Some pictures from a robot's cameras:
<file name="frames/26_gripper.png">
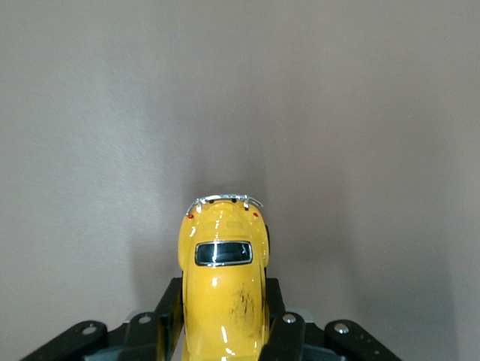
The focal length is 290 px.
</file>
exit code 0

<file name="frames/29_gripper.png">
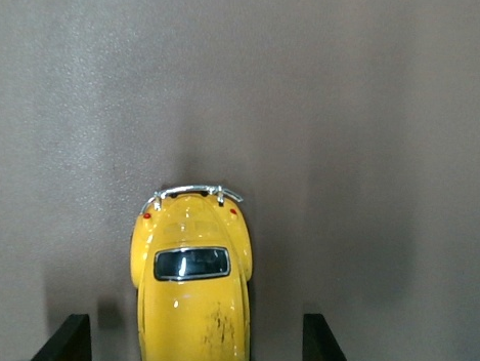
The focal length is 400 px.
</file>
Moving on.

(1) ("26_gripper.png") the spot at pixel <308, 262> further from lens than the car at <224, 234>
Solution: yes
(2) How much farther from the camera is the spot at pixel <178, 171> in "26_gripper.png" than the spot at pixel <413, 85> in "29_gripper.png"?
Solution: 2.6 centimetres
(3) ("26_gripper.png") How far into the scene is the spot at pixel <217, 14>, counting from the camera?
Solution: 20.1 centimetres
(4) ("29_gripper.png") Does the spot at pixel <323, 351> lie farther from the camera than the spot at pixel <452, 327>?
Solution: no
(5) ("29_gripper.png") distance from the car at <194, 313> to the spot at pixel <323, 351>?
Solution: 4.2 centimetres
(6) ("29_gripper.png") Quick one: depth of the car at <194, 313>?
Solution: 12.6 centimetres
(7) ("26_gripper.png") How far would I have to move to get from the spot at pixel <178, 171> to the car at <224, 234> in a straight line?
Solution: 7.9 centimetres
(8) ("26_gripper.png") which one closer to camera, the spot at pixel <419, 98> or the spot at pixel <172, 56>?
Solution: the spot at pixel <172, 56>
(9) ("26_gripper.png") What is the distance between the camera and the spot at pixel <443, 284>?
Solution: 22.9 centimetres
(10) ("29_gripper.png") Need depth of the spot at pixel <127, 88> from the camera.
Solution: 15.5 centimetres
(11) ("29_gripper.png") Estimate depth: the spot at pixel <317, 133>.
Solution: 16.7 centimetres
